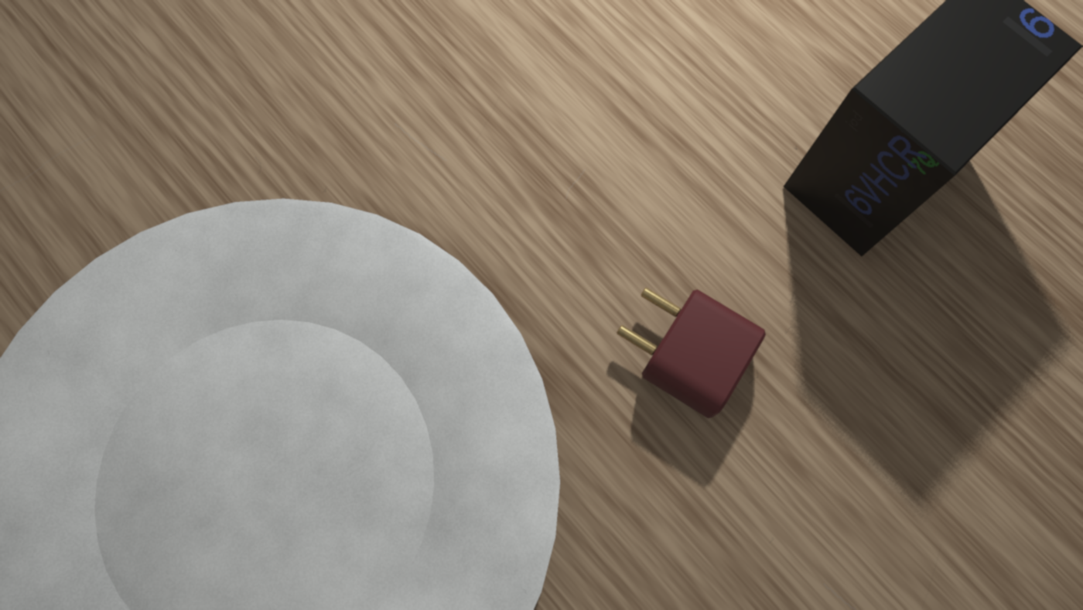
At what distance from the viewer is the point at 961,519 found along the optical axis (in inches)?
12.59

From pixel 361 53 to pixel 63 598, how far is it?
256 millimetres

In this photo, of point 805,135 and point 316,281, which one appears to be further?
point 805,135

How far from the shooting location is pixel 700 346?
0.314 meters

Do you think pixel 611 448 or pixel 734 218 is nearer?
pixel 611 448

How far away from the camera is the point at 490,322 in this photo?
32.5 cm

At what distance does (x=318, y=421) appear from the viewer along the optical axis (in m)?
0.325

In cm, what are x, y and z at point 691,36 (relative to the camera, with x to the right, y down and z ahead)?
(7.0, -12.6, 38.0)

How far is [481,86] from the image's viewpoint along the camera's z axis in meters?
0.372

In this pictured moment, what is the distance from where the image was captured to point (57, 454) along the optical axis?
12.43 inches

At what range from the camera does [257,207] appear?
0.338 meters

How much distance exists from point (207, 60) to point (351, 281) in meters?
0.134

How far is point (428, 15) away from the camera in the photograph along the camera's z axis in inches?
15.06

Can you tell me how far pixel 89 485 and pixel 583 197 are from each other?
0.232m

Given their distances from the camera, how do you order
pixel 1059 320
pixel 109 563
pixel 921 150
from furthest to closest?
pixel 1059 320, pixel 109 563, pixel 921 150

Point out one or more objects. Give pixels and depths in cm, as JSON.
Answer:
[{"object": "box", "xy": [926, 114], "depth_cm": 27.7}]

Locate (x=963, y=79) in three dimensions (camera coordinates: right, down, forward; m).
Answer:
(0.146, -0.078, 0.281)
